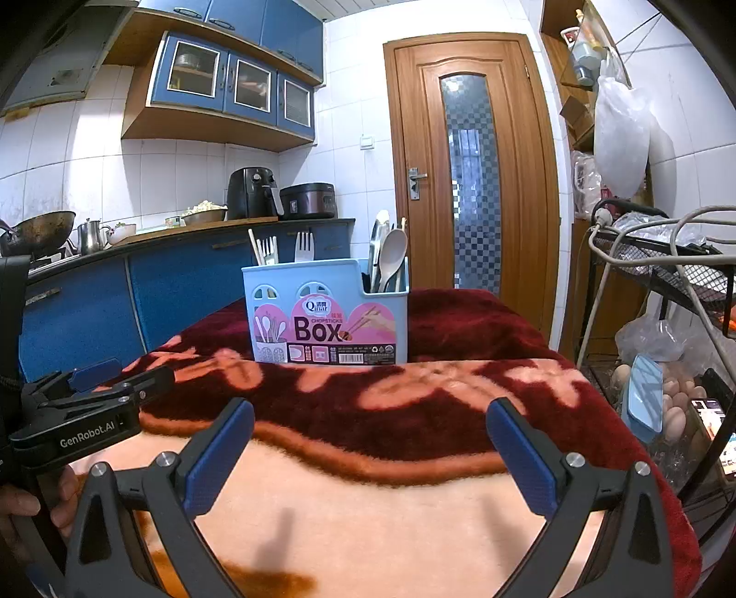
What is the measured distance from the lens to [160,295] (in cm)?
61.1

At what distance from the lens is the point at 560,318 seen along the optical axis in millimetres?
1239

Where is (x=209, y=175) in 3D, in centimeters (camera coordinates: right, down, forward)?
(-82.3, -74.4, 114.2)

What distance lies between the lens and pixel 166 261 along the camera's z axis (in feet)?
2.014

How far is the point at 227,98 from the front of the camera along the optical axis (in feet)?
2.685

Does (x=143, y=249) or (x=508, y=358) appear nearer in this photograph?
(x=508, y=358)

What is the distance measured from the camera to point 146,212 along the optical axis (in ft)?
2.877

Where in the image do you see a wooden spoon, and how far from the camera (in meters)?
(393, 253), 0.319 meters

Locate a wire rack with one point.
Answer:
[666,275]

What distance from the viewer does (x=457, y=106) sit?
111.7 centimetres

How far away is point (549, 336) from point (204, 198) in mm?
1943

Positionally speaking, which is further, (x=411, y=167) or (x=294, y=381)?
(x=411, y=167)

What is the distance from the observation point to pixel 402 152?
1313 millimetres

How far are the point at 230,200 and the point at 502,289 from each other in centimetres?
141.4

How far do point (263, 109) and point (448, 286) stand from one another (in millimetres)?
1345

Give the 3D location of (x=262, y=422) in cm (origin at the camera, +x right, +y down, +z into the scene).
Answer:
(-8.5, 8.2, 20.4)

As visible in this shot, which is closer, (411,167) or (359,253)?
(411,167)

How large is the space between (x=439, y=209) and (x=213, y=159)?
1230 mm

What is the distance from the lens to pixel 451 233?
4.512 ft
